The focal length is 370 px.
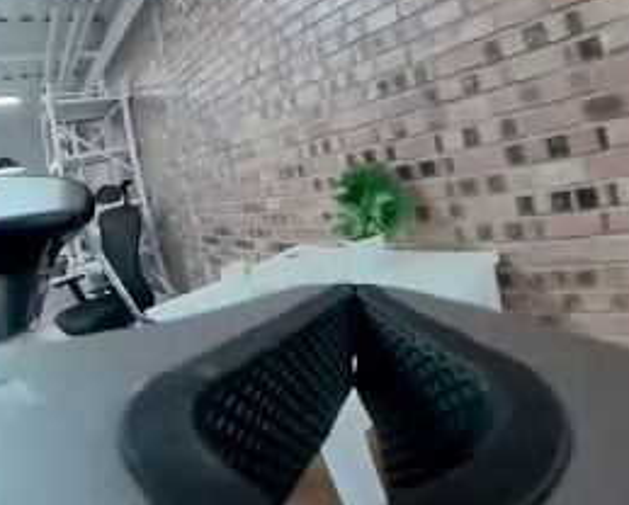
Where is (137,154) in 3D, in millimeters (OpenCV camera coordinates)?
(-1456, -714, 2820)

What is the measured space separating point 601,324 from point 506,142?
1.569ft

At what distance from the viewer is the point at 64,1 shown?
200.2 cm

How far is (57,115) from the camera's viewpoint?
7.937 ft

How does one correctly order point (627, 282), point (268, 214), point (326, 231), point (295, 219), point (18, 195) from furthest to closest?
point (268, 214), point (295, 219), point (326, 231), point (627, 282), point (18, 195)

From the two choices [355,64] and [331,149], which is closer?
[355,64]

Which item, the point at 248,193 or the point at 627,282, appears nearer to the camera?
the point at 627,282

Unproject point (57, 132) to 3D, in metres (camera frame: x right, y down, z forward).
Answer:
(-1.949, -0.744, 2.407)

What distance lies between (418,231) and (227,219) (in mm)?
1145

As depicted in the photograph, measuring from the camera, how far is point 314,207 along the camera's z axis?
1.318 metres

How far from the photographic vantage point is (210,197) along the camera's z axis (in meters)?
1.962

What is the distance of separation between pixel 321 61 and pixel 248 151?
598mm

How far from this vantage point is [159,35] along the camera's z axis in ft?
6.315

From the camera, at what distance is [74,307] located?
94.40 inches

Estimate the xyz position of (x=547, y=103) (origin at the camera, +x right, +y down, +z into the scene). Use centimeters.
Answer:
(48.1, -27.6, 61.9)

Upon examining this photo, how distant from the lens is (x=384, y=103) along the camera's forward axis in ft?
3.018

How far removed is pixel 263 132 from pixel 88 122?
9.078ft

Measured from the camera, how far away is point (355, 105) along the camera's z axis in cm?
99.9

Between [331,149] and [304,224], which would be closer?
[331,149]

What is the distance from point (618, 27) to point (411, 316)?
0.749 m

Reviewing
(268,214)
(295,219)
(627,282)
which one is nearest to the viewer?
(627,282)

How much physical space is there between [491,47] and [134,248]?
229.2 cm

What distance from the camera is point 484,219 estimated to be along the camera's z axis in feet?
2.781
